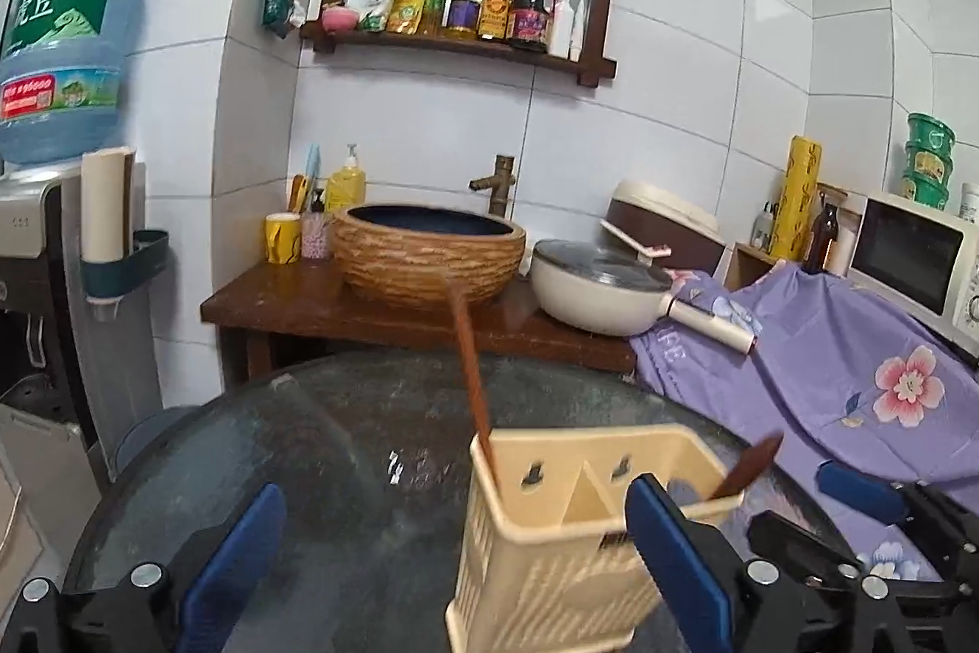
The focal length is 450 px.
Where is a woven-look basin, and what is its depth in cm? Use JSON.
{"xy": [427, 252], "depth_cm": 71.8}
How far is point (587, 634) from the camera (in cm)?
24.3
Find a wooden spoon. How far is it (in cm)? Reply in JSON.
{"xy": [748, 465], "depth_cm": 19.2}
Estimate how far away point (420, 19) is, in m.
0.820
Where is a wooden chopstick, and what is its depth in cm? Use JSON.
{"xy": [472, 374], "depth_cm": 21.1}
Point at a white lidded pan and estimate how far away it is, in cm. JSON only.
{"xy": [604, 294], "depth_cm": 73.4}
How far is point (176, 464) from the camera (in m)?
0.367
